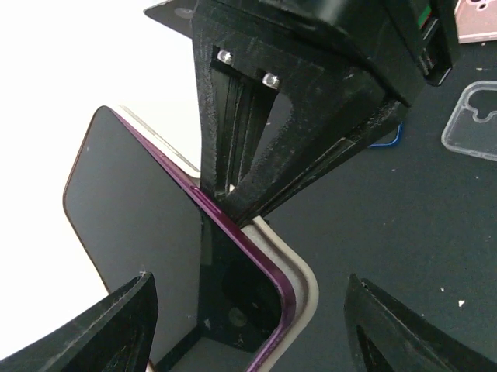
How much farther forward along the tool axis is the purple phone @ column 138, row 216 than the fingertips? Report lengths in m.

0.042 m.

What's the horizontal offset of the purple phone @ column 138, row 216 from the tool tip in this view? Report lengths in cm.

Left by 5.0 cm.

